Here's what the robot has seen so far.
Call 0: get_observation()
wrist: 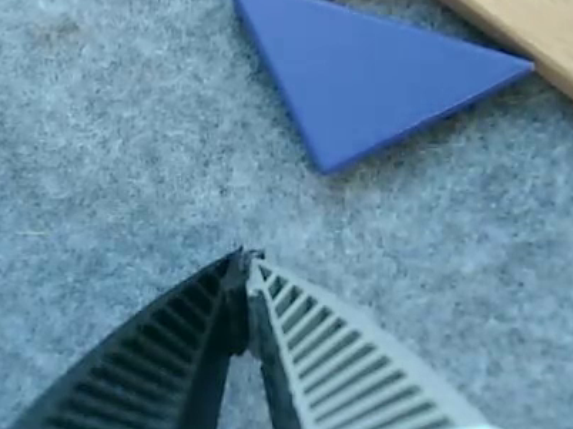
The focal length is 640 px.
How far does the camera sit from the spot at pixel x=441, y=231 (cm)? 13.2
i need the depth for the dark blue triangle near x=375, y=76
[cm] 12.4
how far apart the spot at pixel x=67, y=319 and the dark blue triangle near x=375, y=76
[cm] 8.2
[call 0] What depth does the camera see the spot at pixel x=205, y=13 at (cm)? 13.8
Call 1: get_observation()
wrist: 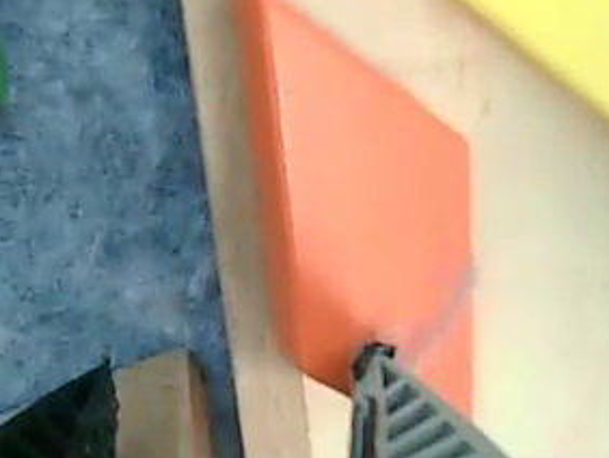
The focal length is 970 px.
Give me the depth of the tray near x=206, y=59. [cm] 11.4
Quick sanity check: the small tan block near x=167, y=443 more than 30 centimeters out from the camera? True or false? False.
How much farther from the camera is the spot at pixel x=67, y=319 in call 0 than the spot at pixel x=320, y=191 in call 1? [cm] 2.1
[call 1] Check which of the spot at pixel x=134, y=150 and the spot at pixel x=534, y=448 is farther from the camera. spot at pixel x=534, y=448
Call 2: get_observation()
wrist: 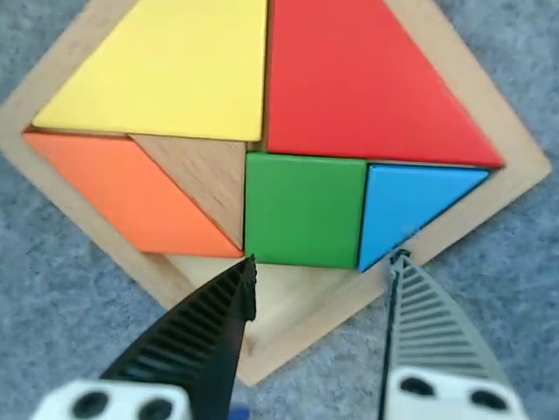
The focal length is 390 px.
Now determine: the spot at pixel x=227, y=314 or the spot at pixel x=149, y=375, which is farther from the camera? spot at pixel x=227, y=314
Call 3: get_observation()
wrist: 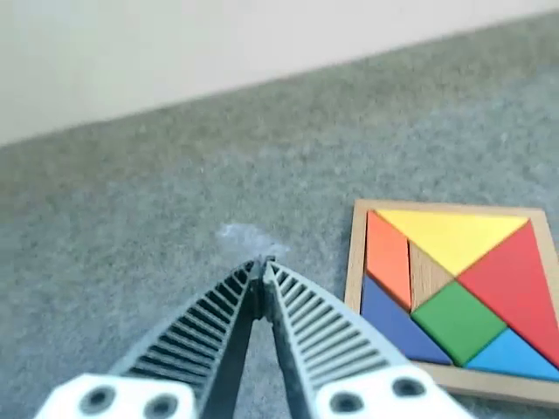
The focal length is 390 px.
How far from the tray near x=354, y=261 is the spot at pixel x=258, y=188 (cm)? 14.5
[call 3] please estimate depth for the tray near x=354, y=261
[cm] 30.2
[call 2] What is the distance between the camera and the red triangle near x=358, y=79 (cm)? 10.8
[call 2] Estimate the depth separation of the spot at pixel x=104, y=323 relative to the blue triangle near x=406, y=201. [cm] 2.9
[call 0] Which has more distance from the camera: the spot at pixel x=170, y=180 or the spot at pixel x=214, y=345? spot at pixel x=170, y=180
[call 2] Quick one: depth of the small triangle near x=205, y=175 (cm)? 11.9
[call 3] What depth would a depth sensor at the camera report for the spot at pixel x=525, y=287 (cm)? 26.0
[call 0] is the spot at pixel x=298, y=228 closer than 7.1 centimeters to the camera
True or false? False.
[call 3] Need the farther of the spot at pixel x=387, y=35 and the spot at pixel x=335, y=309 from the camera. spot at pixel x=387, y=35
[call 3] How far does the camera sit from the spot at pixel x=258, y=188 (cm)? 40.7
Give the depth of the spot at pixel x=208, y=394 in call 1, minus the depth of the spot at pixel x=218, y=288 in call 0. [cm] 2.7
